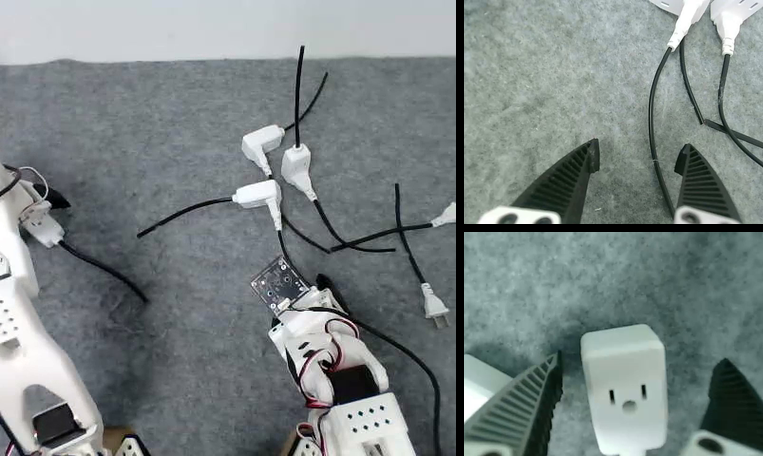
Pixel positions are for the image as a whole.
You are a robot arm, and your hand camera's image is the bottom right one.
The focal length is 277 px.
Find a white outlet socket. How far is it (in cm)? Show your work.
Position in the image: (624, 390)
Edges: (588, 399), (666, 387)
Size in the image = √((666 − 588)² + (399 − 387)²) = 79 px
Actual size ≈ 3.3 cm
Distance = focal length × actual size / size in the image = 277 × 3.3 / 79 = 11.6 cm
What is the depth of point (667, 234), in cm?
11.4
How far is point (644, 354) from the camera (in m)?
0.109
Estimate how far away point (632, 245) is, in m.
0.115
